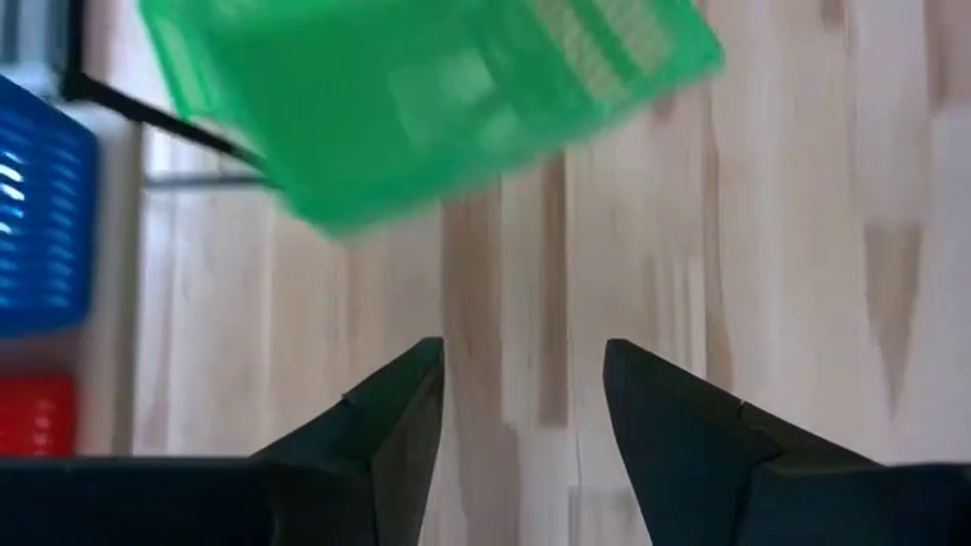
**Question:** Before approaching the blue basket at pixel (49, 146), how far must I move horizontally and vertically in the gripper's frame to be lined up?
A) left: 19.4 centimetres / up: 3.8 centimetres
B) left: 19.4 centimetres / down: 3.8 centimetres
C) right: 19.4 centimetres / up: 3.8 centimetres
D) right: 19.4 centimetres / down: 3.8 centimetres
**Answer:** A

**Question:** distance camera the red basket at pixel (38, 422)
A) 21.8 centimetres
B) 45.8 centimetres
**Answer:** A

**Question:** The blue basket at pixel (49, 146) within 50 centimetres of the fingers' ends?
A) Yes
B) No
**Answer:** A

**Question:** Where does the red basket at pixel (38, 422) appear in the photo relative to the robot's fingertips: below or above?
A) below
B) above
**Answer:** A

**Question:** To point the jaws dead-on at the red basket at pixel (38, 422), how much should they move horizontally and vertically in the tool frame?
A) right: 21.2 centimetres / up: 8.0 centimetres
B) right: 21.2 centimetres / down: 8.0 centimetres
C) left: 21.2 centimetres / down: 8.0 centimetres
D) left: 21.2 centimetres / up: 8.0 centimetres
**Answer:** C

